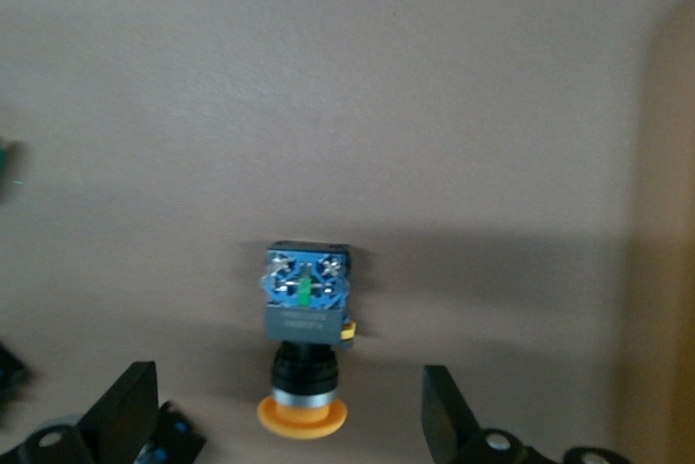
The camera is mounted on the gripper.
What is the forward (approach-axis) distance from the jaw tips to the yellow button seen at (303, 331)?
about 0.023m
